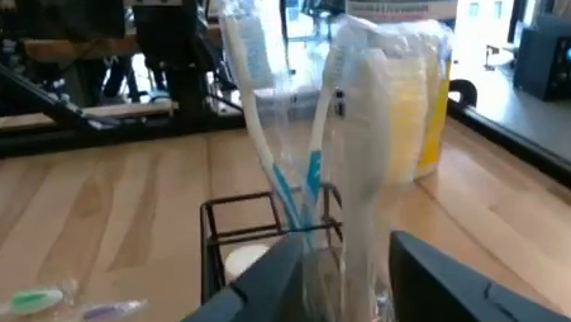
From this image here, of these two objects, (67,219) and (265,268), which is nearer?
(265,268)

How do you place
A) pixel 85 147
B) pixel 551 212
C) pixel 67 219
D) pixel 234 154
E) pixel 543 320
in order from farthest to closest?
1. pixel 85 147
2. pixel 234 154
3. pixel 67 219
4. pixel 551 212
5. pixel 543 320

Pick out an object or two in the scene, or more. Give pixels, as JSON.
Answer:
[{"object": "plastic-wrapped toothbrush", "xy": [357, 186]}]

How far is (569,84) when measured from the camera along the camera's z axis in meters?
2.900

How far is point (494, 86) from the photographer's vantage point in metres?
3.285

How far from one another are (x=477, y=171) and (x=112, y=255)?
371 mm

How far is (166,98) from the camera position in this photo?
693 mm

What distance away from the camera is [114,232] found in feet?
1.260

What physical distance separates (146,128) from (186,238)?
0.259 m

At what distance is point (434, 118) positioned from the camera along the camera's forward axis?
406mm

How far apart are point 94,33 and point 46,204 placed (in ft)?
0.660

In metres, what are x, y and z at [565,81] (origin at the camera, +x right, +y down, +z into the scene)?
(2.045, -0.581, 2.887)

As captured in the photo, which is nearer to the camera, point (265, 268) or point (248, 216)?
point (265, 268)

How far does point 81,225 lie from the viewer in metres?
0.399

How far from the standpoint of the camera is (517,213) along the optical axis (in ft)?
1.185

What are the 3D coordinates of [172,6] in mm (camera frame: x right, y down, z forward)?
(-99, -136, 381)

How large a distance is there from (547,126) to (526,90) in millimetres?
670

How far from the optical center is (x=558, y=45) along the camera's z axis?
278.4cm
